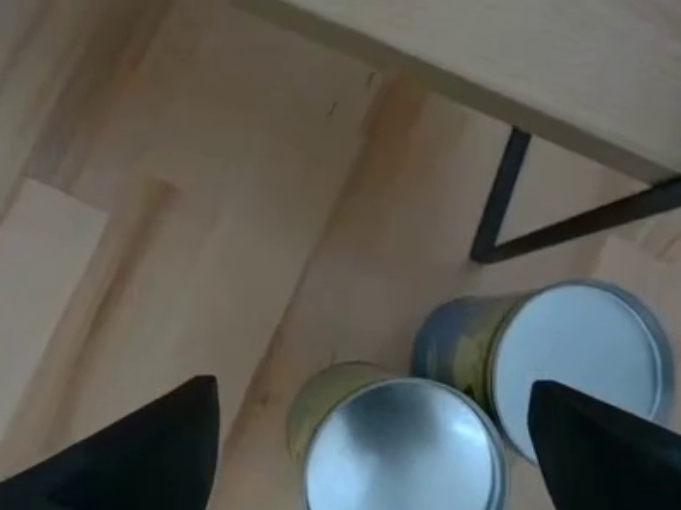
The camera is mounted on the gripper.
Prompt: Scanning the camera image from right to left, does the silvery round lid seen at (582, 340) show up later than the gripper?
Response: No.

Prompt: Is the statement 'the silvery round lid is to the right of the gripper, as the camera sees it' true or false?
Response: True.

